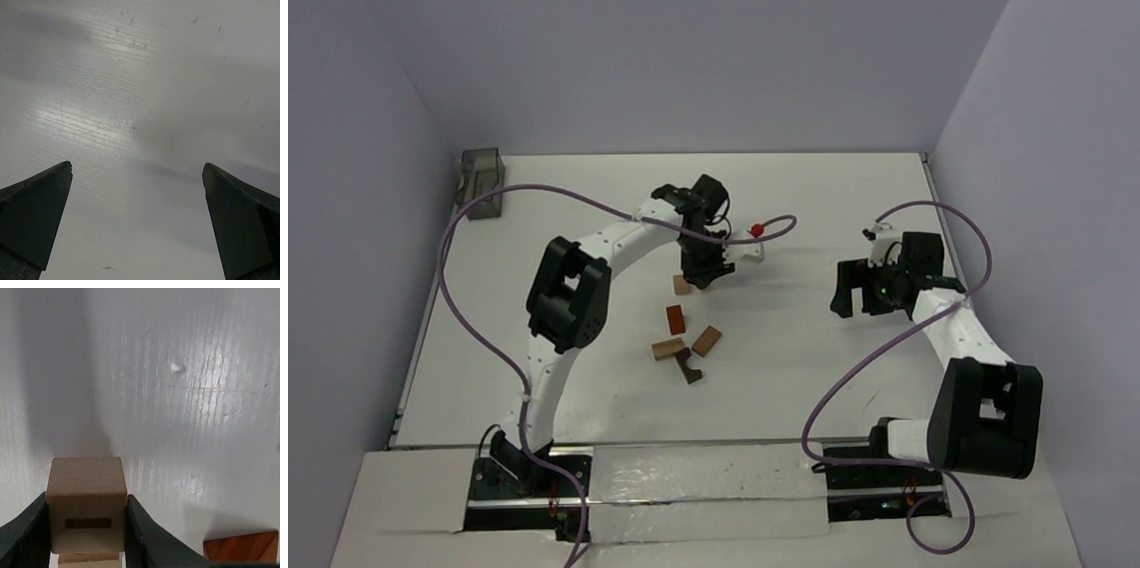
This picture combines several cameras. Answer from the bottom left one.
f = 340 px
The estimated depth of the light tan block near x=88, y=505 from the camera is 5.1 inches.
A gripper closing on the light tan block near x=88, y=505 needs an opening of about 1.2 inches.
